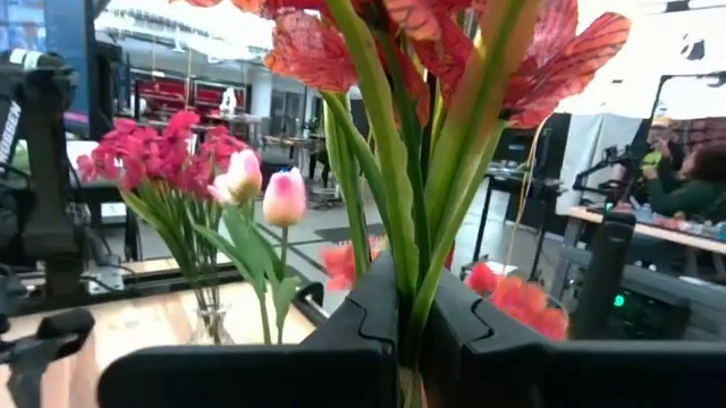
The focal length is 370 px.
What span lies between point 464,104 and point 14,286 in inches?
33.51

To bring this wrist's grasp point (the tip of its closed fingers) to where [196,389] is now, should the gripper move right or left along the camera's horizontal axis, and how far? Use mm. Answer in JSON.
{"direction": "left", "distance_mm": 27}

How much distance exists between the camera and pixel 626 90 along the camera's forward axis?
284.7 centimetres

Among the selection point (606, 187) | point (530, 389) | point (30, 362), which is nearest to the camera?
point (530, 389)

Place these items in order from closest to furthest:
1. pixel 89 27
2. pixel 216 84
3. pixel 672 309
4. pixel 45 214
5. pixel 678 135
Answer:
pixel 45 214, pixel 89 27, pixel 672 309, pixel 678 135, pixel 216 84

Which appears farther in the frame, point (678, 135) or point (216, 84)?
point (216, 84)

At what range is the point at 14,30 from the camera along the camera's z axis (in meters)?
0.865

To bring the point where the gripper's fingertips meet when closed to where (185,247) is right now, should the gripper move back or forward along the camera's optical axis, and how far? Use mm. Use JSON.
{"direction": "forward", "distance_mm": 323}

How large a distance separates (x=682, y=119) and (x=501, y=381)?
3.181 meters

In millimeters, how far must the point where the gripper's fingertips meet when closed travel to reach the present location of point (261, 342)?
618

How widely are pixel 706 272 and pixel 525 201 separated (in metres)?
1.446

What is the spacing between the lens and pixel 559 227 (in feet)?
10.354

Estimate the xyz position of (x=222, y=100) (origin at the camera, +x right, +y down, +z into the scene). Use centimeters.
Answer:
(-160.1, -116.1, 392.3)

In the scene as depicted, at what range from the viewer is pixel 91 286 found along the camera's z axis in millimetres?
696

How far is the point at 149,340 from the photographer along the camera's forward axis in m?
0.605

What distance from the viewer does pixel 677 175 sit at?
2408 millimetres

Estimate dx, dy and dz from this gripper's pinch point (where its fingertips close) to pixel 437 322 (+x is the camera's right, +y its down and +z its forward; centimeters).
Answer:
(0.2, 0.4, -3.8)

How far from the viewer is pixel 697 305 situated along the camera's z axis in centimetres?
206.8

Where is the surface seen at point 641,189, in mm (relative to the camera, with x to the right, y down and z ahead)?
(1920, -130, 2583)

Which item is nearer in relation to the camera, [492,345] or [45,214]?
[492,345]

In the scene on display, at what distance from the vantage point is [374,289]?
0.077 m

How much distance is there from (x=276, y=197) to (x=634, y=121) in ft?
11.120

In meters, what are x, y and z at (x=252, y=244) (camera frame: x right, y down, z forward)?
(-0.120, 0.036, 0.367)

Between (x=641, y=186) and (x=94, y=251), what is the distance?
3.103m

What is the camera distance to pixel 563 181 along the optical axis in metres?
3.090

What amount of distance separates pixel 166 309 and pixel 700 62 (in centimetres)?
295.9

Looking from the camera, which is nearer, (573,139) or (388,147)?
(388,147)
